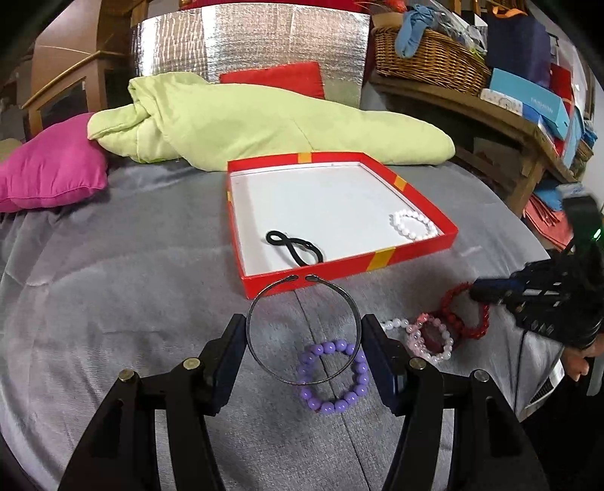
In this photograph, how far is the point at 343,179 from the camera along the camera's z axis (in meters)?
0.377

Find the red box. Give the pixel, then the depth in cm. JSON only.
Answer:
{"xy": [355, 268], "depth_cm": 22.2}

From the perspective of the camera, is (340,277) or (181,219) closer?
(340,277)

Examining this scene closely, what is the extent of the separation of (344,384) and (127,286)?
23.7 cm

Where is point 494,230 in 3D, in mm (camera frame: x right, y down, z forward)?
(361, -53, 319)

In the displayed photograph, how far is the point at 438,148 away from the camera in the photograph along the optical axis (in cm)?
46.4

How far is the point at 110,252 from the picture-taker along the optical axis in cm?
24.0

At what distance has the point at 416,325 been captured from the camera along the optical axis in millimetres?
181

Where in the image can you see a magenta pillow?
[53,170]

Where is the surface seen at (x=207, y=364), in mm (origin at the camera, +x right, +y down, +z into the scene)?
(-35, 39, 75)

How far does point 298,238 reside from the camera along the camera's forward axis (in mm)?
247

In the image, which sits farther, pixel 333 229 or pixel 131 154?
pixel 131 154

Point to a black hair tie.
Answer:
(295, 246)

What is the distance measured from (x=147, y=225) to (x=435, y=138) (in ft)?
2.098

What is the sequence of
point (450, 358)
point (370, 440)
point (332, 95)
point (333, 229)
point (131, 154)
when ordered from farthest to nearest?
point (332, 95), point (131, 154), point (333, 229), point (450, 358), point (370, 440)

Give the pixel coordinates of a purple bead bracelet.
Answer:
(332,376)

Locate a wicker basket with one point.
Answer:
(430, 60)

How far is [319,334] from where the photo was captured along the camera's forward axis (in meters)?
0.182

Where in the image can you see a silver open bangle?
(272, 368)

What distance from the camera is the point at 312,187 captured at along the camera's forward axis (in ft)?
1.138

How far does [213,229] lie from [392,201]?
0.264 meters

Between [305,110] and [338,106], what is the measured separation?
9.1cm

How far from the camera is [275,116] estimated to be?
37.2 cm
